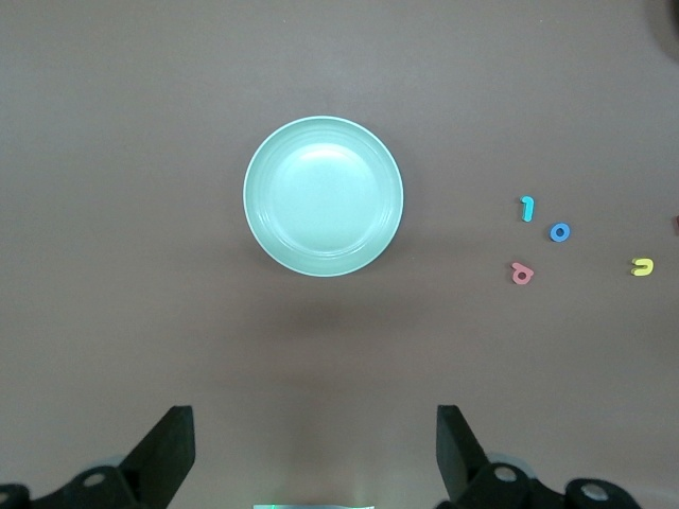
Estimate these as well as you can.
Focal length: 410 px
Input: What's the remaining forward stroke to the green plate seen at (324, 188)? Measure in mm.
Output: Approx. 372 mm
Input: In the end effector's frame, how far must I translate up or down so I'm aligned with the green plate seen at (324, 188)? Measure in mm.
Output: 120 mm up
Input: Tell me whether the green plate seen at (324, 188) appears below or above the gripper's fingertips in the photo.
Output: Above
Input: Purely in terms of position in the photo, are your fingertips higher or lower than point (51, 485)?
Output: Higher
